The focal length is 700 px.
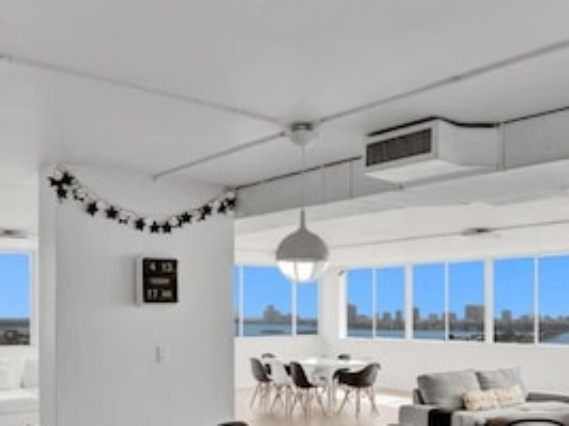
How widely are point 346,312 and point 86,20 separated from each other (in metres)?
11.7

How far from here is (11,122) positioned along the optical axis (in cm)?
397

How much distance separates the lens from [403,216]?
23.8 ft

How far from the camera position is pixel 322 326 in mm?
13980

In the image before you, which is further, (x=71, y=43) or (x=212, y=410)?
(x=212, y=410)

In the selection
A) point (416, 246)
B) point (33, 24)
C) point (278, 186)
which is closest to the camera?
point (33, 24)

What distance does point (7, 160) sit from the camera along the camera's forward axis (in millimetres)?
4963

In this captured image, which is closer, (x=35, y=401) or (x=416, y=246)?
(x=35, y=401)

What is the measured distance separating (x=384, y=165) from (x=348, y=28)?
128cm

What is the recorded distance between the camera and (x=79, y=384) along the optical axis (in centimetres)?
480

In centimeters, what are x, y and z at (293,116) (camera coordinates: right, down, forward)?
(6, -48, 365)

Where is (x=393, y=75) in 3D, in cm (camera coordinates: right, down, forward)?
(47, -57, 302)

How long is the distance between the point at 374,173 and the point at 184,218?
1944mm

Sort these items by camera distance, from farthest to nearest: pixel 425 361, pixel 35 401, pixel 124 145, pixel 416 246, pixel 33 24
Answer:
1. pixel 425 361
2. pixel 416 246
3. pixel 35 401
4. pixel 124 145
5. pixel 33 24

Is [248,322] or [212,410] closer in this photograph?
[212,410]

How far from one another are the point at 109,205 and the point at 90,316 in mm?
775

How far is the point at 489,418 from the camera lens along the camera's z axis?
6.44 meters

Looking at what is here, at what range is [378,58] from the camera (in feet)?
9.31

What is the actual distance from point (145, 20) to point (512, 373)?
643 centimetres

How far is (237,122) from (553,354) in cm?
811

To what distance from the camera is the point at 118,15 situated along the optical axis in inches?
101

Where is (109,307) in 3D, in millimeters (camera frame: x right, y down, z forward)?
(-1196, 676, 4997)

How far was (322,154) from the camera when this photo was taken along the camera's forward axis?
4538mm
